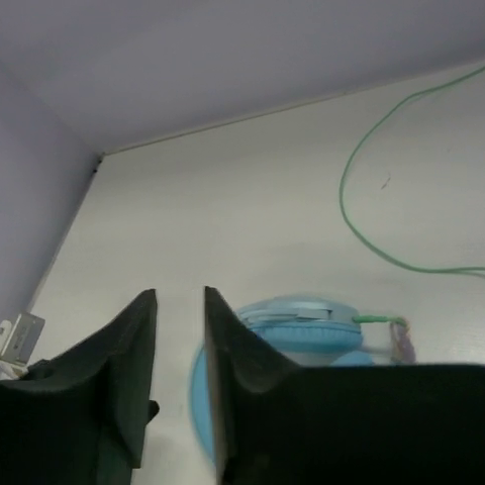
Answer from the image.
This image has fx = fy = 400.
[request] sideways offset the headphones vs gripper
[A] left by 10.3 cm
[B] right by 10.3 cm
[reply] [B]
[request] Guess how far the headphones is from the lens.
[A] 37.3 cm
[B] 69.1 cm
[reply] [A]
